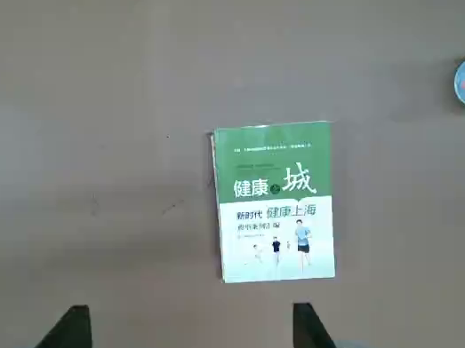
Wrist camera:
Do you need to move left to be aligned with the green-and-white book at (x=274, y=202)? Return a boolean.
false

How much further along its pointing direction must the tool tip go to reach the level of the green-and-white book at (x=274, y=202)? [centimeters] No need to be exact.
Looks like 37 centimeters.

